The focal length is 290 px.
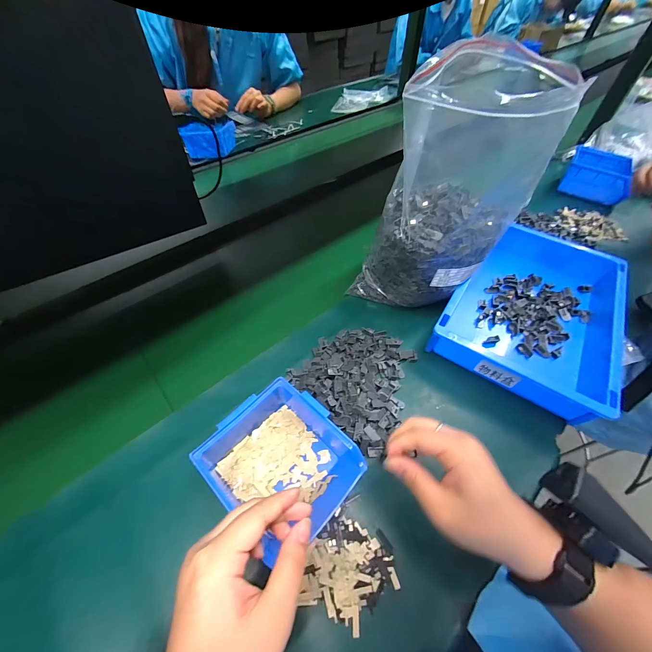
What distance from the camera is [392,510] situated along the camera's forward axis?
0.313 m

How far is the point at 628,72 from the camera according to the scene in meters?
0.739

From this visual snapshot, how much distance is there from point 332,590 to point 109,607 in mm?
221

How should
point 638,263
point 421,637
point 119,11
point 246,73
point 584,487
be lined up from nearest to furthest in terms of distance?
point 584,487 < point 421,637 < point 119,11 < point 638,263 < point 246,73

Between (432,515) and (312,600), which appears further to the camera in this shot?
(312,600)

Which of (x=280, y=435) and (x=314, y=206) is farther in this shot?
(x=314, y=206)

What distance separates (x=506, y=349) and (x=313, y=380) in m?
0.288

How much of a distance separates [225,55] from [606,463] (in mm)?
1955

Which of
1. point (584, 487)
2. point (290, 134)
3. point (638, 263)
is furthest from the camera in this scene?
point (290, 134)

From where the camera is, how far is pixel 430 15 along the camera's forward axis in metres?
1.502

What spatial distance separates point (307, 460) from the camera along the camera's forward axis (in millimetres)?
335

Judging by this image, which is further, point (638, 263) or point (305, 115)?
point (305, 115)

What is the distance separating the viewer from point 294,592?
0.175m

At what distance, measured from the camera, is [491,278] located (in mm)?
511

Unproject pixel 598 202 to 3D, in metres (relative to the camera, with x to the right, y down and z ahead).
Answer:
(0.642, -0.291, 0.678)

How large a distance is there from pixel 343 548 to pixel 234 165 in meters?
0.967

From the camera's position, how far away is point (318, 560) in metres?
0.278

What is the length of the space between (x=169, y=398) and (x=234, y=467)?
146mm

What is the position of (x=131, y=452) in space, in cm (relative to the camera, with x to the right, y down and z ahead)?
(-23.4, 15.3, 34.7)

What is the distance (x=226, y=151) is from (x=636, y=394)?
114.0cm

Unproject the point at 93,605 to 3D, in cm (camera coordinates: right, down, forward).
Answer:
(-22.8, 27.3, 28.2)

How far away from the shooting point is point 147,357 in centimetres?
43.0

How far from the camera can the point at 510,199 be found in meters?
0.383
